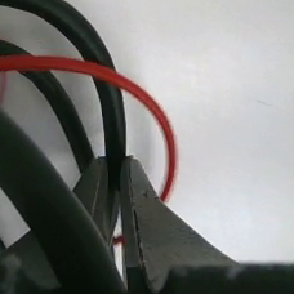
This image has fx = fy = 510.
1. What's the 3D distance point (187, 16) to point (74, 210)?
0.099 meters
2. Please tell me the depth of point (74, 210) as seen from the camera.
0.074 meters
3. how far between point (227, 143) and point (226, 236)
0.040 meters
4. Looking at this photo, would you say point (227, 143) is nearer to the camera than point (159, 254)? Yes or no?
no
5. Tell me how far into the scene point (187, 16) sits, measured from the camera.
0.156 meters
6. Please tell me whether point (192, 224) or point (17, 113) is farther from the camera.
point (192, 224)
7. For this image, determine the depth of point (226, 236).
0.200 meters
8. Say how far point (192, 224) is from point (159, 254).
0.114 meters
